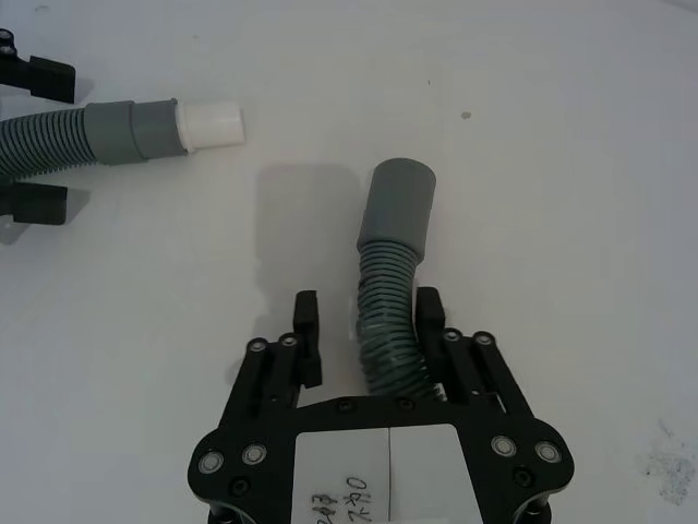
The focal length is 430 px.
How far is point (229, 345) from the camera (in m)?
0.155
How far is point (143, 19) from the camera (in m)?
0.212
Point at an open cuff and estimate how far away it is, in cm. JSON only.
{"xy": [400, 201], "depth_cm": 15.1}
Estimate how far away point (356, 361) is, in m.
0.154
